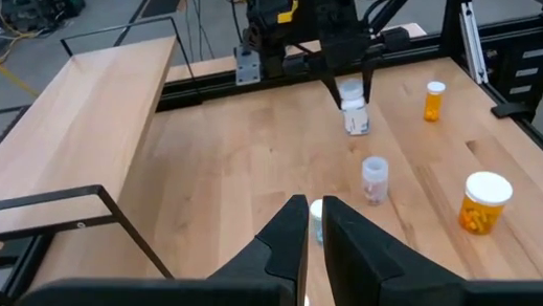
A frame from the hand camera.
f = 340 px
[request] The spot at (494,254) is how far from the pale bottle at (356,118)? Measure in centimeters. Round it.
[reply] 26 cm.
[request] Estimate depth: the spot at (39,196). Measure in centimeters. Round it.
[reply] 30 cm.
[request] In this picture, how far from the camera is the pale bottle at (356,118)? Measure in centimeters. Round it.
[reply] 53 cm.
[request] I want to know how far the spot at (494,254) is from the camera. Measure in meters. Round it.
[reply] 0.37 m.
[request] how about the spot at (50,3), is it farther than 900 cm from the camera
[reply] No.
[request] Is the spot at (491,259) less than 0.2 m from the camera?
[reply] No.
